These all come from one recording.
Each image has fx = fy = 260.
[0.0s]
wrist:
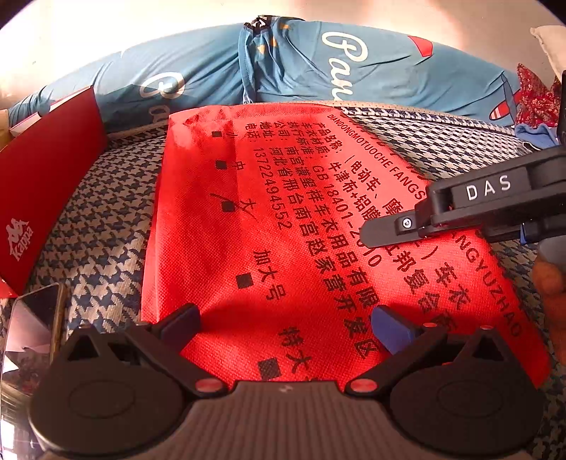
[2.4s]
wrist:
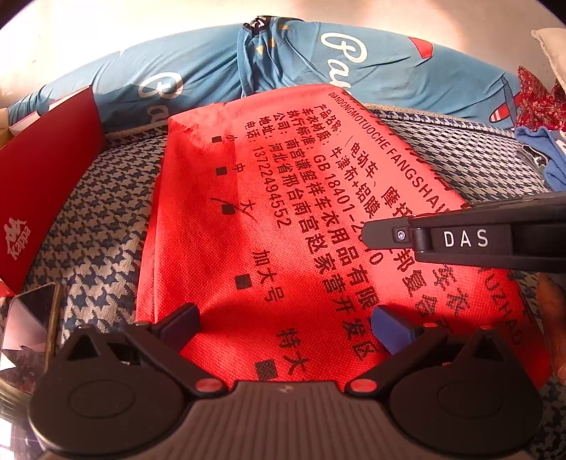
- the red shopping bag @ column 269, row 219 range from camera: 8 inches.
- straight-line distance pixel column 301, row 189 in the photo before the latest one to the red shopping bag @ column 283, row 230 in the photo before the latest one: 2 inches.
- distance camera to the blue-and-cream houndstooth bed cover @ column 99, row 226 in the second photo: 9 inches.
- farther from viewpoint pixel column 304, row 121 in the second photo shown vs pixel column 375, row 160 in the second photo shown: Pixel column 304, row 121 in the second photo shown.
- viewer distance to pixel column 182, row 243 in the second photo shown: 7 inches.
